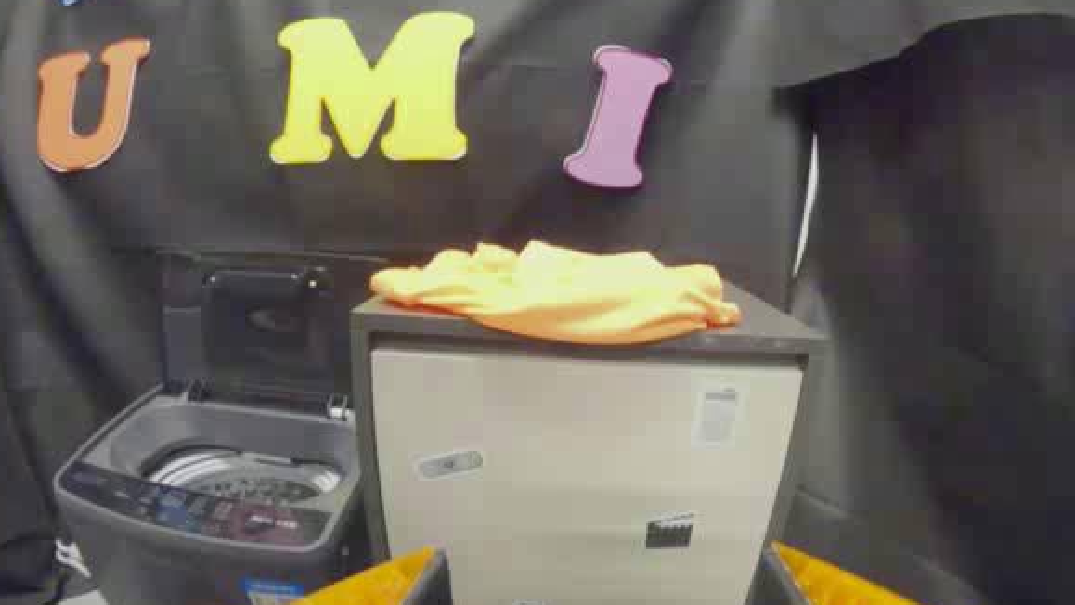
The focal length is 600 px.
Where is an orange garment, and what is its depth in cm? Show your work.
Position in the image: (559, 290)
Edges: (372, 276), (740, 310)
Apparent span = sqrt((740 - 372)^2 + (310 - 276)^2) = 370 px
Physical span ≈ 30.1 cm
Distance from the camera = focal length * physical span / apparent span = 600 * 30.1 / 370 = 48.8 cm
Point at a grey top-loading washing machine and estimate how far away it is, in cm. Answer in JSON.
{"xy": [203, 522], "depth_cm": 42.5}
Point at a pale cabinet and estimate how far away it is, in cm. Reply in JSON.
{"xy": [583, 540], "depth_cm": 48.5}
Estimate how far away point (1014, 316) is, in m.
0.564
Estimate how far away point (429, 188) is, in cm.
98.2
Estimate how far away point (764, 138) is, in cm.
101.2
